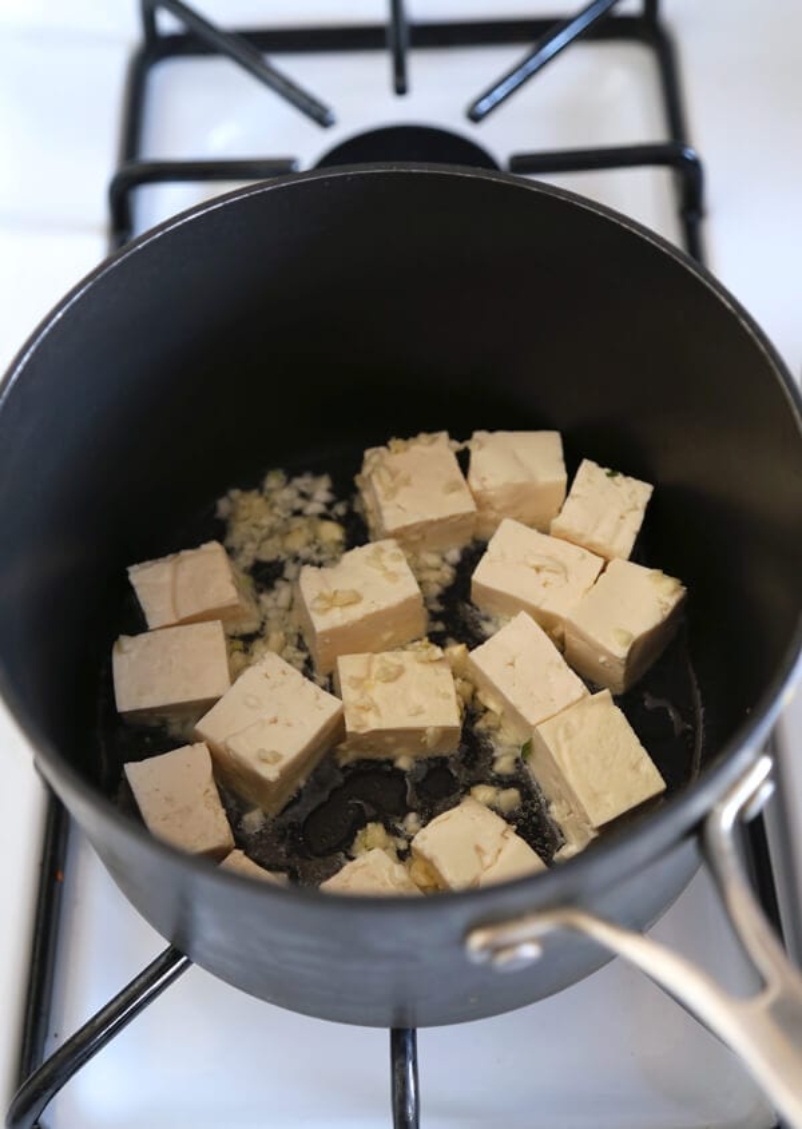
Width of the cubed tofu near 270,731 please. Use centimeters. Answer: Something like 3.6 centimeters.
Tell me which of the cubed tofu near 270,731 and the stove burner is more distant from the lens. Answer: The stove burner is the farther one.
